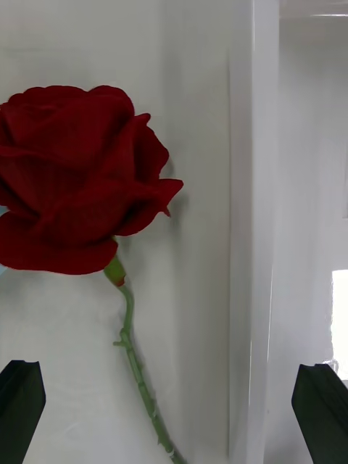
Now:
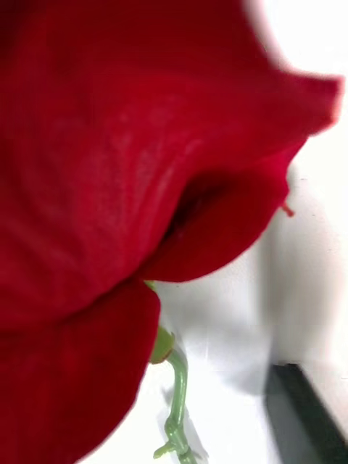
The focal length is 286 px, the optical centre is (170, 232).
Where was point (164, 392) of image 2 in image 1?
[121, 315]
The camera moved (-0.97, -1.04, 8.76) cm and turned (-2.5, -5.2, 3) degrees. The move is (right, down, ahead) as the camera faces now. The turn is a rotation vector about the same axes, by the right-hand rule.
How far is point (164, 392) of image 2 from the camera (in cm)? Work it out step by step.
Match in image 1: (121, 315)
Lens distortion: small
Corrected for the turn = (121, 315) rotated by (2.5, 5.2, -3) degrees = (152, 303)
Parallax in y = 303 − 392 = -89 px
Pixels from centre = 303 − 232 = 71 px
Depth = (focal length × move down − pixels from centre × move ahead) ÷ parallax = (286 × (-1.04) − 71 × 8.76) ÷ (-89) = (-297.44 − 621.96) ÷ (-89) = -919.4 ÷ (-89) = 10.3 cm
